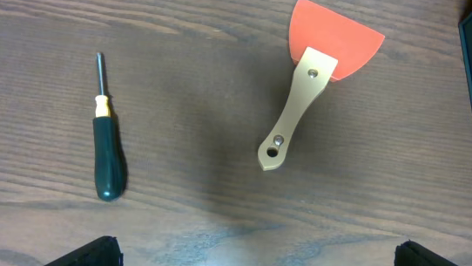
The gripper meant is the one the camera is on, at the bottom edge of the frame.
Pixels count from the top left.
[request] Sideways adjustment for the screwdriver at column 110, row 162?
[reply] left 5.1 in
[request] Determine if the scraper at column 333, row 44 is positioned left of the end effector. Answer yes or no.
[reply] no
[request] How much does the wrist need to advance for the fingertips to be even with the screwdriver at column 110, row 162?
[reply] 5.8 in
[request] camera image wise should i go up or down to be aiming at the scraper at column 333, row 44
[reply] up
[request] How far to go forward till I'm level with the scraper at column 333, row 44?
[reply] 9.3 in
